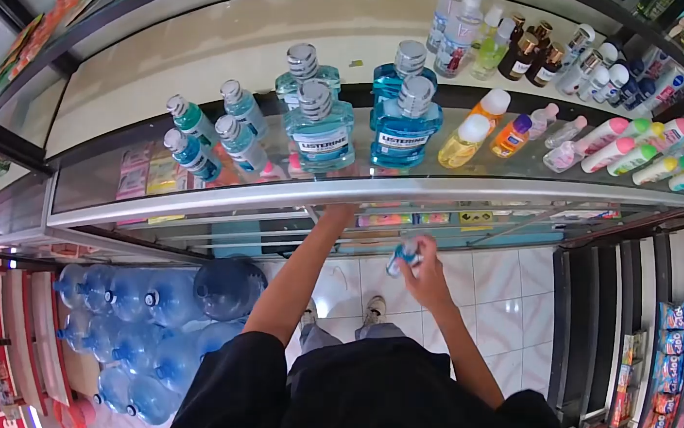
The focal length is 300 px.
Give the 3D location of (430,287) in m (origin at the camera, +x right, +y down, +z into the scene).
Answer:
(0.154, 0.126, 0.492)

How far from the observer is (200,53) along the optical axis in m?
0.409

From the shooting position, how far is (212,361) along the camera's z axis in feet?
0.992

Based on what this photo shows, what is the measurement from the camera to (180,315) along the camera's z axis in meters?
1.061

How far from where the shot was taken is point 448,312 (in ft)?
1.560

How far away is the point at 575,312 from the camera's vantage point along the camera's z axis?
3.655 ft

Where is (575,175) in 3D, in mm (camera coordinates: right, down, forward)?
(432, -83, 427)

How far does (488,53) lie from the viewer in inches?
13.39

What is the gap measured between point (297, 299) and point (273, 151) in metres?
0.357

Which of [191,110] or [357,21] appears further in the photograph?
[357,21]

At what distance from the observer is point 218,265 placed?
1118 millimetres

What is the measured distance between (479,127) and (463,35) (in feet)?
0.413

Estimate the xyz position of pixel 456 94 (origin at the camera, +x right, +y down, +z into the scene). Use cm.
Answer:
(19.4, -21.0, 45.7)

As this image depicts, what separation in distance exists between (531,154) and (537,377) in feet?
4.782

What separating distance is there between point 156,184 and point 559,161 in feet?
2.846

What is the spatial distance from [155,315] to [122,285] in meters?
0.288

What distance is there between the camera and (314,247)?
460 millimetres

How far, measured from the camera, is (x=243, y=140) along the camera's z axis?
34.7 centimetres

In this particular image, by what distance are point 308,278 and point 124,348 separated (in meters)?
1.169
